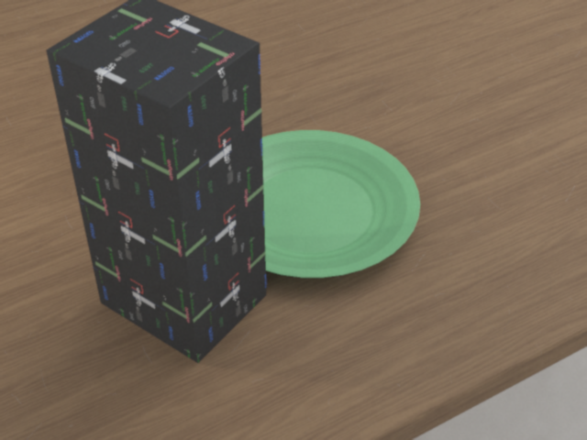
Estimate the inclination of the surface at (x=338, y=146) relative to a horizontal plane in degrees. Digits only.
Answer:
18
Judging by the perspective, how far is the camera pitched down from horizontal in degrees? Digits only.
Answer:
44
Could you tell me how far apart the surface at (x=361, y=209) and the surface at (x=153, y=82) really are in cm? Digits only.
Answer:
33
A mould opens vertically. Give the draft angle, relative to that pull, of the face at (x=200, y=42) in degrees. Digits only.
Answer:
90
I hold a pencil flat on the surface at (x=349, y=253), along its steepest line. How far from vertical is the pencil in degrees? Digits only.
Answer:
70
